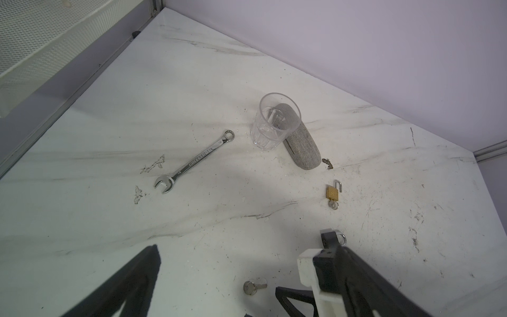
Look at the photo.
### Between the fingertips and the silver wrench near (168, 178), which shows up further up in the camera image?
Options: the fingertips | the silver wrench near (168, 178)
the silver wrench near (168, 178)

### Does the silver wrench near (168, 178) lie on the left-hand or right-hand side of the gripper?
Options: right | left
left

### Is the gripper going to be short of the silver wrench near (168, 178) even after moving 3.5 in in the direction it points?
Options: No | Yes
Yes

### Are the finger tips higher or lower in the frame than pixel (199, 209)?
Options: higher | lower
lower

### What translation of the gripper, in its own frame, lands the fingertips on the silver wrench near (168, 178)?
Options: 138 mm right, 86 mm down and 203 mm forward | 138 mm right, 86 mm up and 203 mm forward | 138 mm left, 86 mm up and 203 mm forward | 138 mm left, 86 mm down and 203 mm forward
138 mm left, 86 mm down and 203 mm forward

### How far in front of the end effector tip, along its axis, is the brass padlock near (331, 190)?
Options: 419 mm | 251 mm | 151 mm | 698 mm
251 mm

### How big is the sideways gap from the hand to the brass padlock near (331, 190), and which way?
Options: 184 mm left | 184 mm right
184 mm right

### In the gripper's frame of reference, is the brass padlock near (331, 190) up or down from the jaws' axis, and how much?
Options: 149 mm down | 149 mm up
149 mm down

